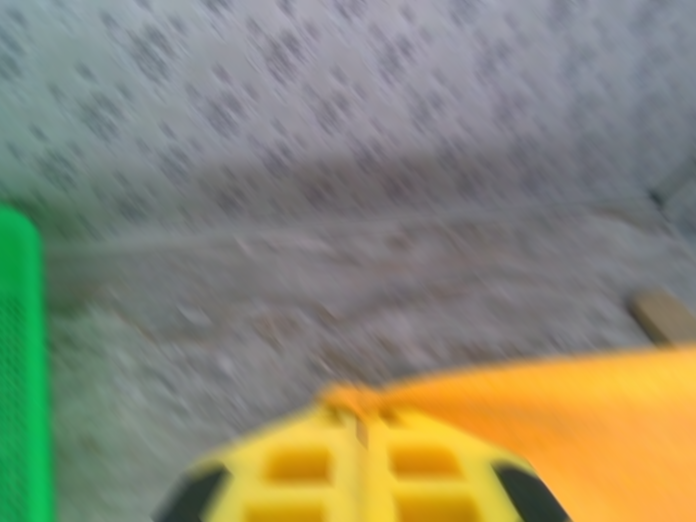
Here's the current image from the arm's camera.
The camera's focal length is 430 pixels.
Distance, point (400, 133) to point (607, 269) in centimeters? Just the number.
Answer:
38
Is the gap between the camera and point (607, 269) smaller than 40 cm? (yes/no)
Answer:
No.
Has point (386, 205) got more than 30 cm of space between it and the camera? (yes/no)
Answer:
Yes.
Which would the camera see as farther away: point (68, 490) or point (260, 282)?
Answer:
point (260, 282)
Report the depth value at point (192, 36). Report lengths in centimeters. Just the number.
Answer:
37
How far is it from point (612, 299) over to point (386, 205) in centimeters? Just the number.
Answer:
35
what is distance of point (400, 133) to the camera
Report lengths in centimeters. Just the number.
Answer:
52
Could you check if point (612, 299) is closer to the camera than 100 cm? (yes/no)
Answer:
Yes.
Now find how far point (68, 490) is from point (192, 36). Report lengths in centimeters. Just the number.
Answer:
41
